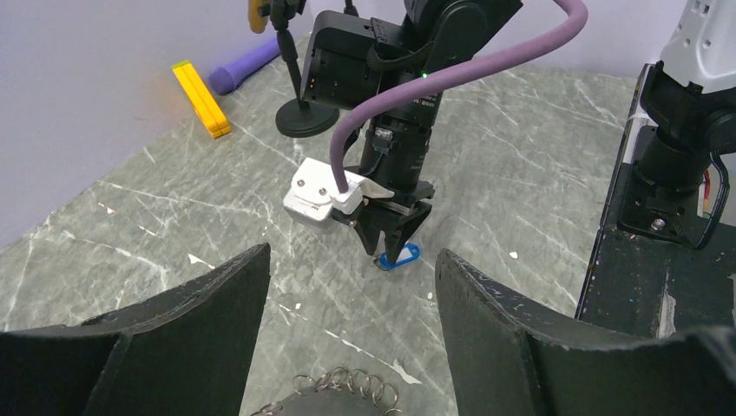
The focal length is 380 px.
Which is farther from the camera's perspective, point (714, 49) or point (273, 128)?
point (273, 128)

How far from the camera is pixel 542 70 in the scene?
0.660 meters

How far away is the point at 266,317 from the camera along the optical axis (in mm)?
405

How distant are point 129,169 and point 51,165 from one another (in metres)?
0.101

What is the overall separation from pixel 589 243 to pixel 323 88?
1.090 feet

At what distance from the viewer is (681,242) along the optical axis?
39.0 centimetres

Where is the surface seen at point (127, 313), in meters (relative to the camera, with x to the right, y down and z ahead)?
(-0.052, 0.023, 0.081)

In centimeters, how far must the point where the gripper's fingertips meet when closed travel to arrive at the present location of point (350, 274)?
28.4

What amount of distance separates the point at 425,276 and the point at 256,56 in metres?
0.626

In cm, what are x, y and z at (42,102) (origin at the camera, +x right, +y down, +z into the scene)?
(-45.9, -15.3, 52.4)

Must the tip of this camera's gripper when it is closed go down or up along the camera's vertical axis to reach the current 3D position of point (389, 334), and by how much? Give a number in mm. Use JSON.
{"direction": "down", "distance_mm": 106}

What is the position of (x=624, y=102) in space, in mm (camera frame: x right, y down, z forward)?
(396, -166, 570)

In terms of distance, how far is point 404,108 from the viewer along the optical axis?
1.015 ft

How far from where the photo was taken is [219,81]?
736 millimetres

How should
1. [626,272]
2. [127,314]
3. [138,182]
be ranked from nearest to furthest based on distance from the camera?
[127,314] < [626,272] < [138,182]

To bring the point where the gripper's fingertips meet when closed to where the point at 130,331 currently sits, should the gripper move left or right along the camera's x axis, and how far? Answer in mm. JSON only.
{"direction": "left", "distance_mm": 35}

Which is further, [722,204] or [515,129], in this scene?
[515,129]

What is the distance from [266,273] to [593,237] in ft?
1.311

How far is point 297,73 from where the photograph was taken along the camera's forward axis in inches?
23.09

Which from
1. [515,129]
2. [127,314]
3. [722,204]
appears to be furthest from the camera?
[515,129]

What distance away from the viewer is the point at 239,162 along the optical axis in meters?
0.596

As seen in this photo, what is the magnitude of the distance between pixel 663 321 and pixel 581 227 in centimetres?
12.3

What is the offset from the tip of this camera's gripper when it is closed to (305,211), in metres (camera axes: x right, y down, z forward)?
(-0.038, -0.016, 0.119)

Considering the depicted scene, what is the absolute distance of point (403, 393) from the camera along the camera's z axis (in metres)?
0.335

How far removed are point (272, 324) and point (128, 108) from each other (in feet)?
1.562

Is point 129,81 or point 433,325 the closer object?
point 433,325

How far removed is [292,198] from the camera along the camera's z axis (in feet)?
0.907
